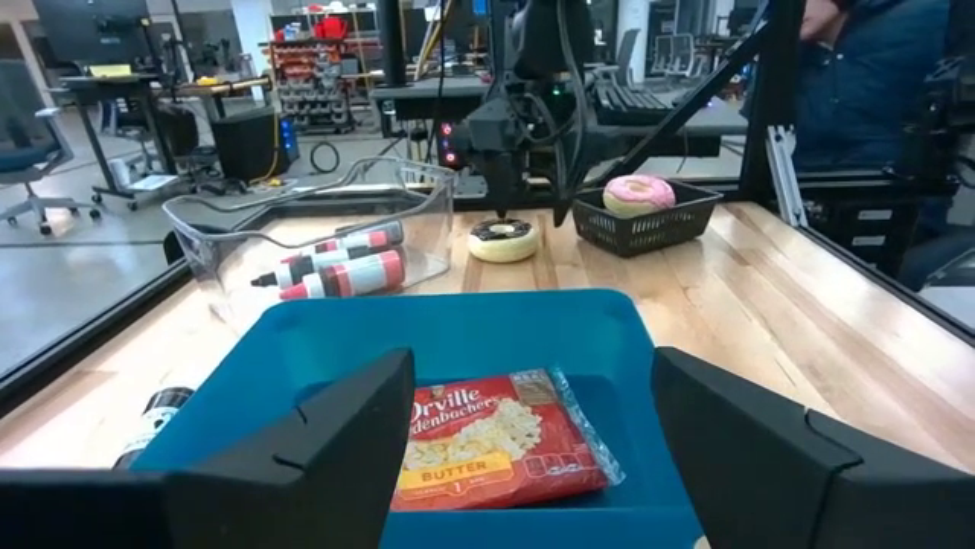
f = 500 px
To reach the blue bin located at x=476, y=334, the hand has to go left.
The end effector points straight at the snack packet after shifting 0 centimetres to the left and 13 centimetres down.
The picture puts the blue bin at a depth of 36 centimetres.
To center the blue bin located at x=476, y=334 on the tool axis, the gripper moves 2 centimetres to the left and 10 centimetres down.
